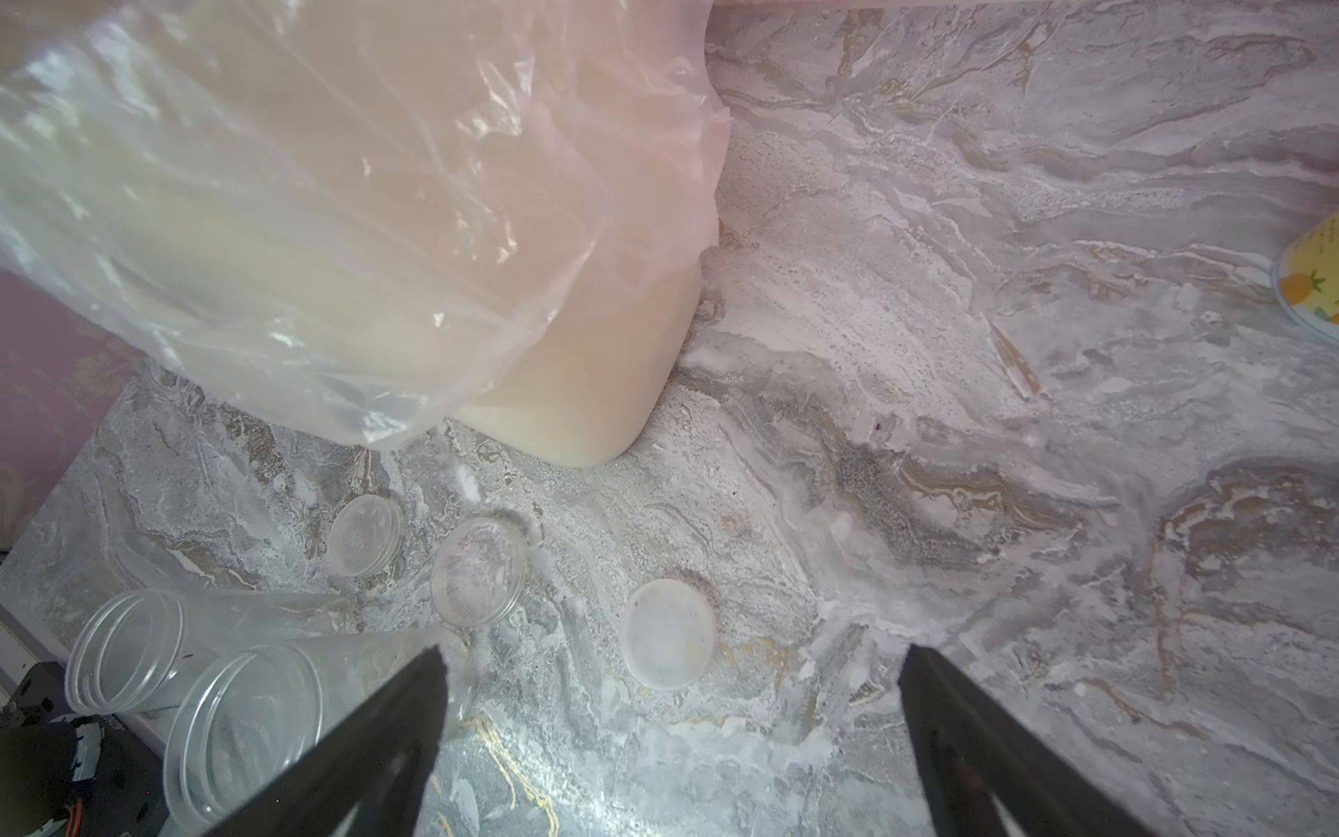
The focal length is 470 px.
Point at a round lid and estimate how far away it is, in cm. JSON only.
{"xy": [670, 635], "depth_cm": 27.5}
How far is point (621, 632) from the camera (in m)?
0.28
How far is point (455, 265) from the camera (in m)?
0.12
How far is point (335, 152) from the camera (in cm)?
9.2
